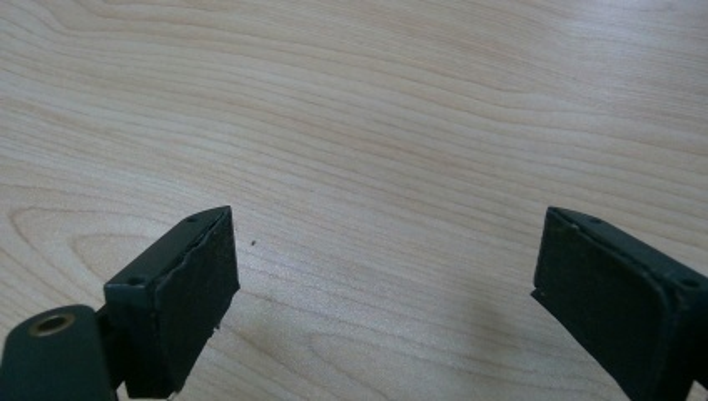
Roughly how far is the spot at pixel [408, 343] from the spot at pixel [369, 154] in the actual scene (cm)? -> 7.1 centimeters
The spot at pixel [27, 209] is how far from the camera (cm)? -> 13.1 centimeters
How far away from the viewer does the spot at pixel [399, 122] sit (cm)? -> 15.2 centimeters
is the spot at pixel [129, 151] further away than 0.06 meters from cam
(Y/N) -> Y
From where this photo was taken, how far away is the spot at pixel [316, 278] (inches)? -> 4.7 inches
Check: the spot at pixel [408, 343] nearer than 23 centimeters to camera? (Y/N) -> Y
